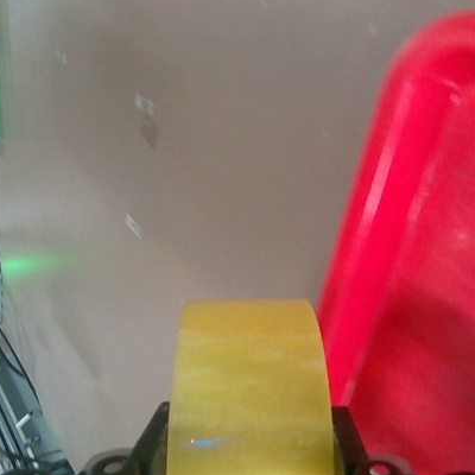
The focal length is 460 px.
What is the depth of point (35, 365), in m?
0.94
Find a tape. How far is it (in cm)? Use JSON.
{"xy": [252, 404], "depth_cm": 13.1}
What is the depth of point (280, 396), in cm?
13.3
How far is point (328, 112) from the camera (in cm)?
27.5
